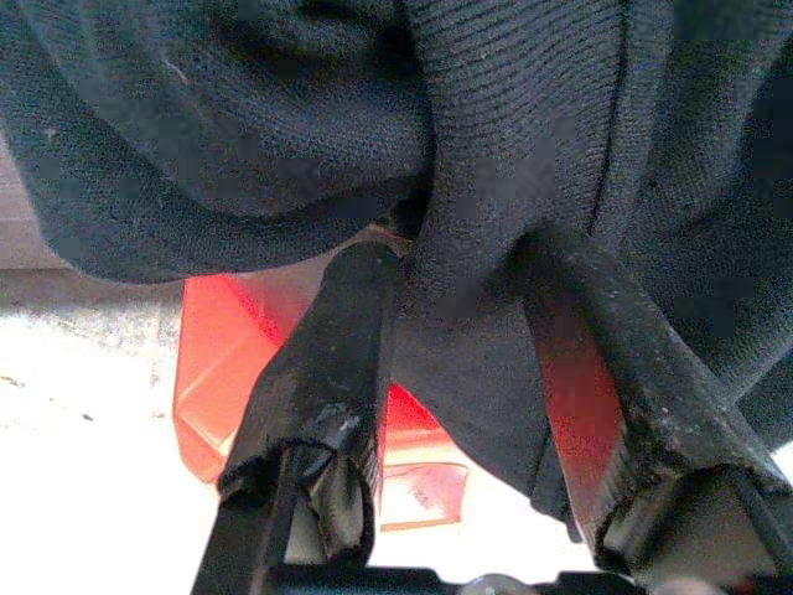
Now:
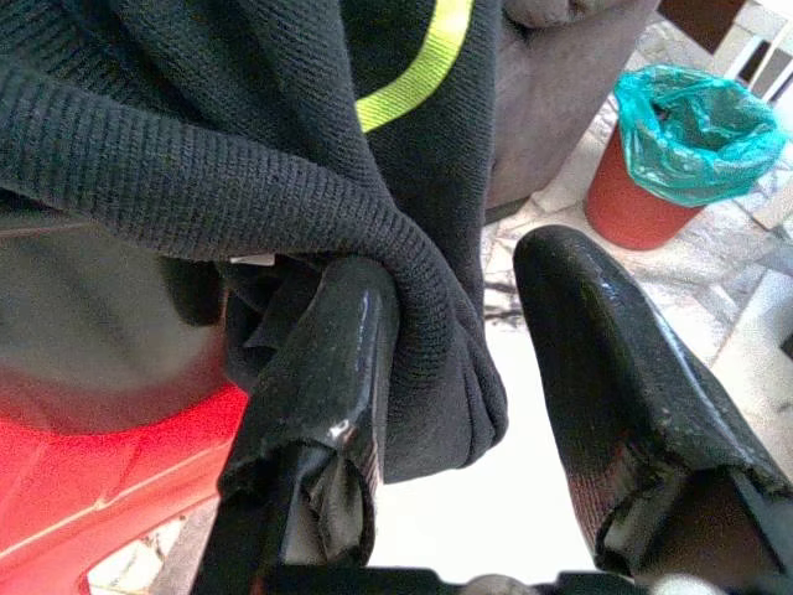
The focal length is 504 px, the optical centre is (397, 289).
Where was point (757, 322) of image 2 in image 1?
out of view
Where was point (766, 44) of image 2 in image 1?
out of view
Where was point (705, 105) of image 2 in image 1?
out of view
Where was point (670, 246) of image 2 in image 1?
out of view
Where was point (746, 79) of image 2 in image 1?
out of view
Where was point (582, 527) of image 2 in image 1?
on the gripper
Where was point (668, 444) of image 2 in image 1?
on the gripper
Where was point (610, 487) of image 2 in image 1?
on the gripper
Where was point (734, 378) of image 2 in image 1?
out of view
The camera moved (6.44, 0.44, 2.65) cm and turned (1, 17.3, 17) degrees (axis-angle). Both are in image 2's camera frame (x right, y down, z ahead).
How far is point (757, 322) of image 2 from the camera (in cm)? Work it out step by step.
Match in image 1: out of view, so can't triangulate
Estimated depth ≈ 91.7 cm
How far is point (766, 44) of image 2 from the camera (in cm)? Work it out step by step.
Match in image 1: out of view, so can't triangulate
Estimated depth ≈ 94.2 cm
